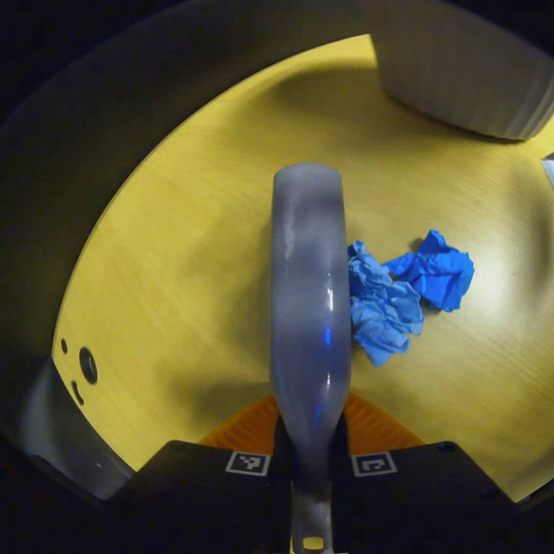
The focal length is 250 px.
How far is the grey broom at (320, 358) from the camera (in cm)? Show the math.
Real size: about 3.6 cm
Edge pixels: (271, 358), (350, 358)
Apparent size = 350 - 271 = 79 px
Depth = focal length * real size / apparent size = 250 * 3.6 / 79 = 11.4 cm
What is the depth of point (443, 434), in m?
0.128
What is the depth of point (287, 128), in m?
0.192
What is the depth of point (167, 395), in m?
0.169
